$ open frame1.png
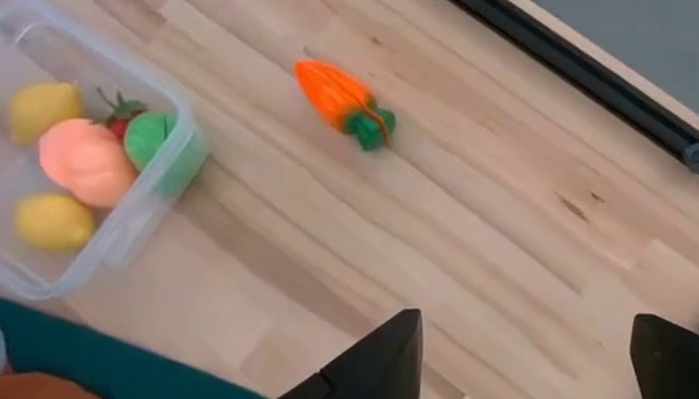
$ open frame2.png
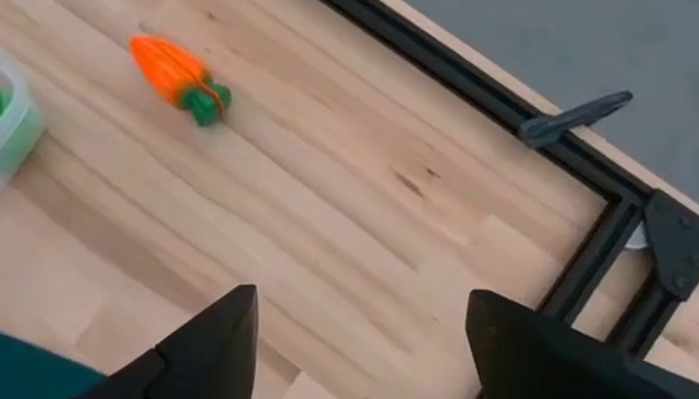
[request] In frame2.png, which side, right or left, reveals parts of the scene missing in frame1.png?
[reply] right
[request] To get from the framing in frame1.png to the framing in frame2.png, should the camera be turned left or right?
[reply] right
